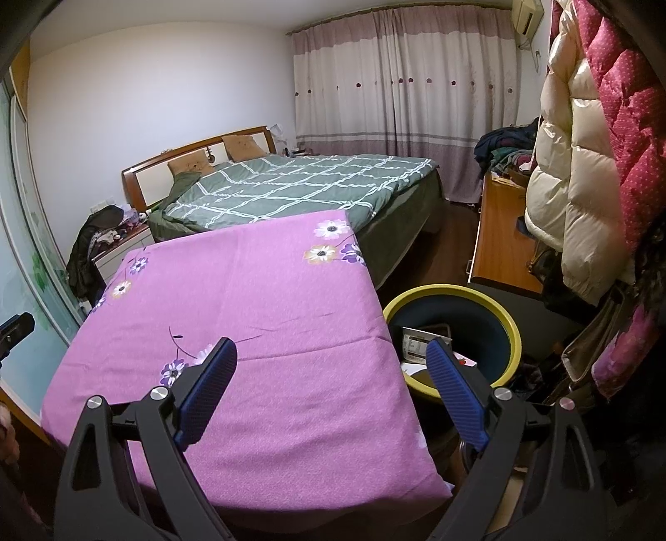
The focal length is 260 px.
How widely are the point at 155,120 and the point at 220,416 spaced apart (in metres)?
2.77

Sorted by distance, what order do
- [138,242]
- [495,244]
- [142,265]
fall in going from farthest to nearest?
[138,242] → [495,244] → [142,265]

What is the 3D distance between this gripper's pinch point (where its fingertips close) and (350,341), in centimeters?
17.9

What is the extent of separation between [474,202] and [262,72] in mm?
3125

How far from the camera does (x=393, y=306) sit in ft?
1.34

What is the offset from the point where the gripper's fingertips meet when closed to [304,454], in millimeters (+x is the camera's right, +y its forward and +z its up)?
(-24, 60, -129)

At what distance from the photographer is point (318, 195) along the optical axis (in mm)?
1376

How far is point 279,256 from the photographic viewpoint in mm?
488

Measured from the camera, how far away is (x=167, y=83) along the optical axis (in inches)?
65.23

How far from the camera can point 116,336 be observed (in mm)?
332

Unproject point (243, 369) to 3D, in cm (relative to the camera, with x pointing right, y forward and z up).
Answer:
(-10.4, 27.8, -11.6)

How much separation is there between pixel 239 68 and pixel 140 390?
3428 mm

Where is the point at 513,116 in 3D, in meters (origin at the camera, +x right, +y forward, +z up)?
(2.021, 1.876, 1.721)

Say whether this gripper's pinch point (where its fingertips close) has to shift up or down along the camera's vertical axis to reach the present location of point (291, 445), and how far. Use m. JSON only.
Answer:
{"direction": "down", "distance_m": 0.124}

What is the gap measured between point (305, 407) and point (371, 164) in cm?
207.0

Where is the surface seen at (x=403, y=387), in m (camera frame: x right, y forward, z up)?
(0.079, 0.247, -0.123)

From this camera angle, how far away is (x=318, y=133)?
10.511 feet

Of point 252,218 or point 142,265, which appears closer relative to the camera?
point 142,265

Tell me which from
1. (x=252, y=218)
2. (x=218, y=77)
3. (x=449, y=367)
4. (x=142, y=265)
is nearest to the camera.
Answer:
(x=449, y=367)

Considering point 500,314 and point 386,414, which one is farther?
point 500,314

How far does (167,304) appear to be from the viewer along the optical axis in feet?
1.31

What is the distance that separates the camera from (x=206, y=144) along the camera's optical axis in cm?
227.9

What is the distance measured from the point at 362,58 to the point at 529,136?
216.5cm

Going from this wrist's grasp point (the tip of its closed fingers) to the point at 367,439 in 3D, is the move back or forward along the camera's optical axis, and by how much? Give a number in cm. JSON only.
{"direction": "forward", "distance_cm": 6.8}

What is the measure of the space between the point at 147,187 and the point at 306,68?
8.613ft

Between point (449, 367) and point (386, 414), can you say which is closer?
point (449, 367)

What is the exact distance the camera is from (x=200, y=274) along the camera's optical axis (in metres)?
0.47
